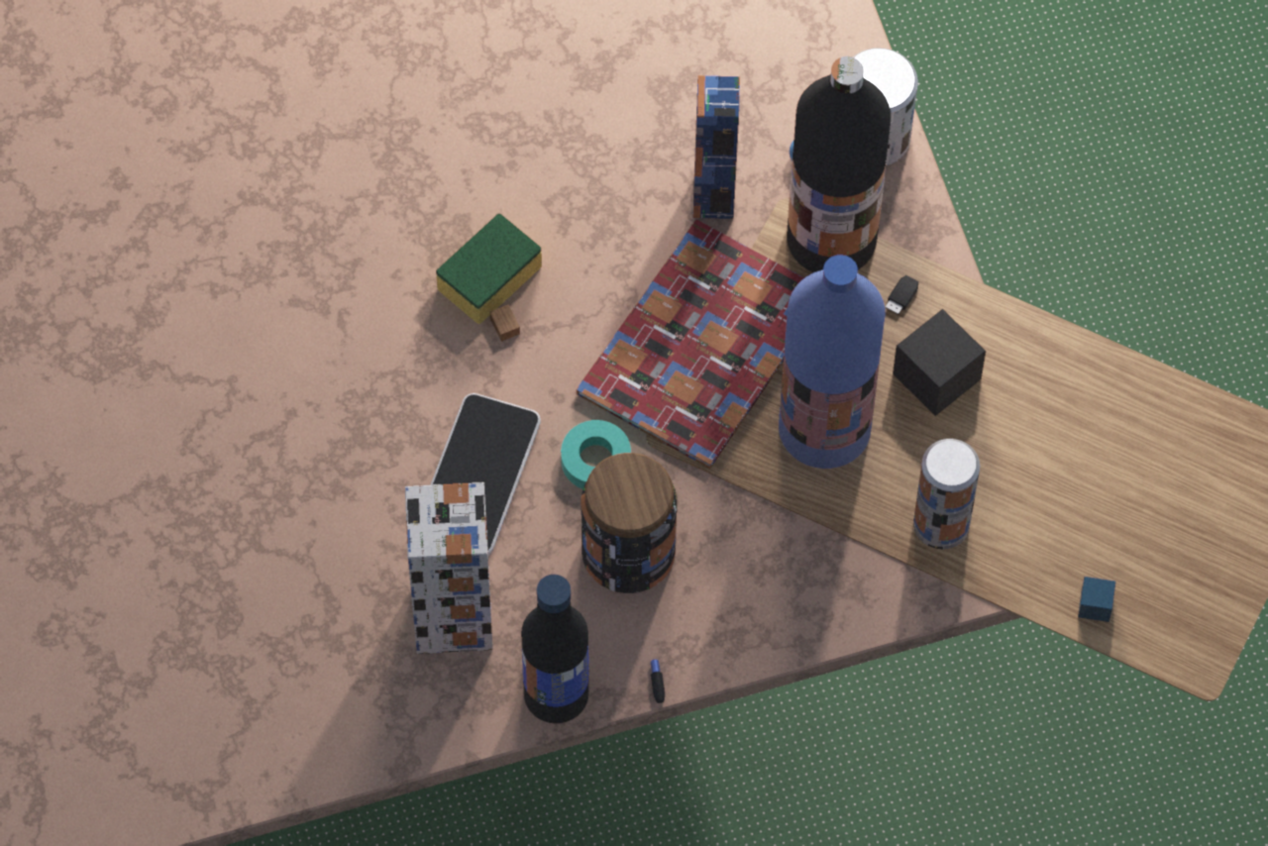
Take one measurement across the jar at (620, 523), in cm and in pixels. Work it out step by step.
Real span ≈ 8.6 cm
Endpoints: (581, 523), (676, 523)
Span in the image = 676 − 581 = 95 px
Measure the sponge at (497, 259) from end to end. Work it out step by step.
Real span ≈ 9.6 cm
Endpoints: (453, 301), (525, 234)
Span in the image = √((525 − 453)² + (301 − 234)²) = 98 px
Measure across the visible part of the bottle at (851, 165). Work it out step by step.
Real span ≈ 8.7 cm
Endpoints: (792, 161), (884, 168)
Span in the image = √((884 − 792)² + (168 − 161)²) = 92 px
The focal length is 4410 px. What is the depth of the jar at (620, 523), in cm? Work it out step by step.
Distance from the camera = focal length × real span / span in the image = 4410 × 8.6 / 95 = 399.2 cm
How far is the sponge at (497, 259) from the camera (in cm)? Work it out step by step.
Distance from the camera = focal length × real span / span in the image = 4410 × 9.6 / 98 = 432.0 cm
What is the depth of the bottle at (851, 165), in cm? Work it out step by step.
Distance from the camera = focal length × real span / span in the image = 4410 × 8.7 / 92 = 417.0 cm
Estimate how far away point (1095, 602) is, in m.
4.070
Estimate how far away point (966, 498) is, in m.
4.034
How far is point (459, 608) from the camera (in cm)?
399.2
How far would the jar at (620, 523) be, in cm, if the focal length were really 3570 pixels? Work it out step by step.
Distance from the camera = focal length × real span / span in the image = 3570 × 8.6 / 95 = 323.2 cm
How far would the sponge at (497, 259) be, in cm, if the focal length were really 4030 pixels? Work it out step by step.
Distance from the camera = focal length × real span / span in the image = 4030 × 9.6 / 98 = 394.8 cm
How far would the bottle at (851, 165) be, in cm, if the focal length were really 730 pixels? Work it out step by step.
Distance from the camera = focal length × real span / span in the image = 730 × 8.7 / 92 = 69.0 cm
